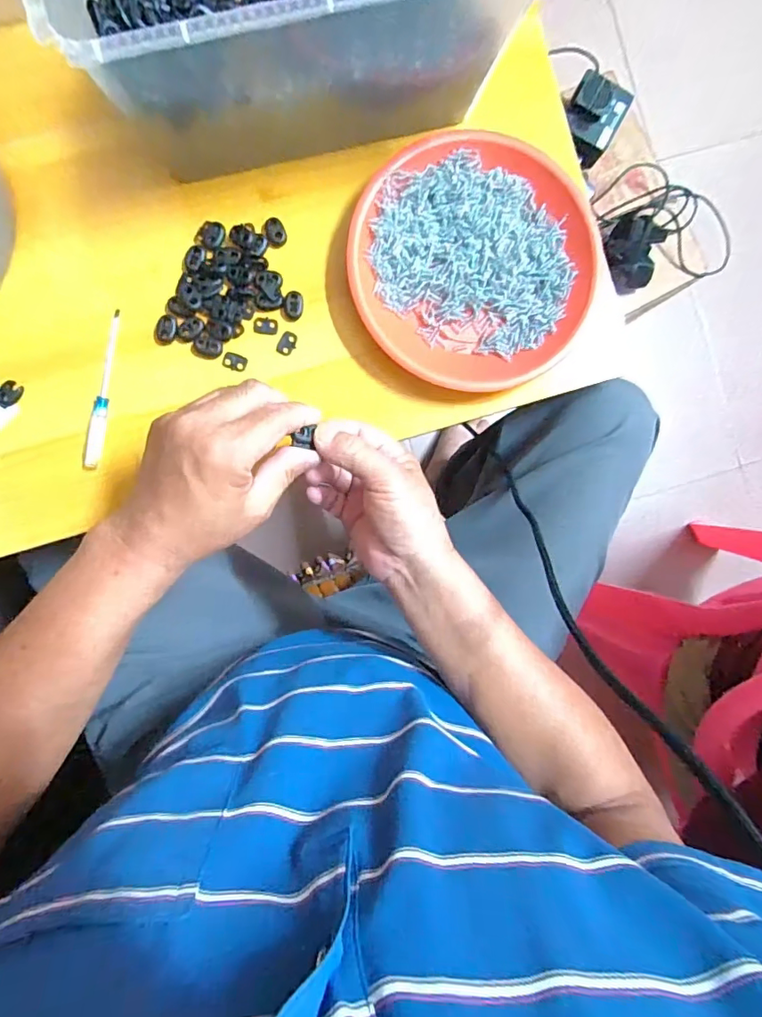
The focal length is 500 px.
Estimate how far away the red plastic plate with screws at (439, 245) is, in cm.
40.0
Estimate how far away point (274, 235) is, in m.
0.39
